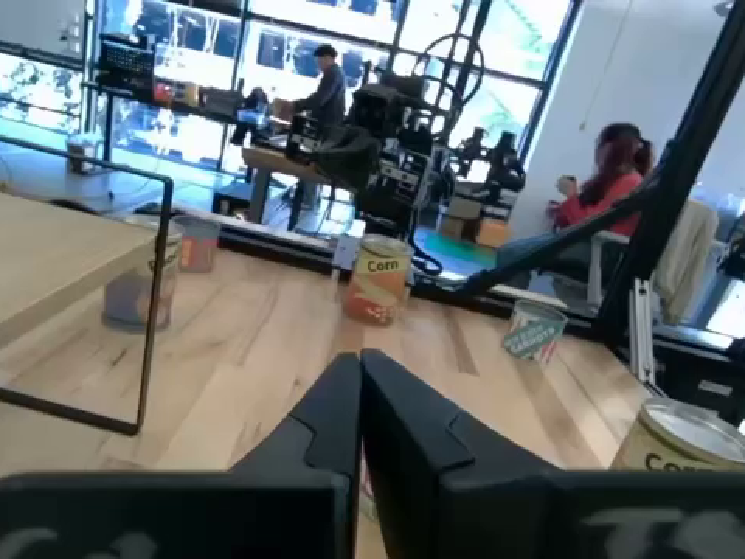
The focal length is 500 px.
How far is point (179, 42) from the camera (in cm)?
370.7
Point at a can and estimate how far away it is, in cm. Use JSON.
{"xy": [376, 289], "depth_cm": 60.5}
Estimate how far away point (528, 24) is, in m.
3.594
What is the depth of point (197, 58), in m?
3.728
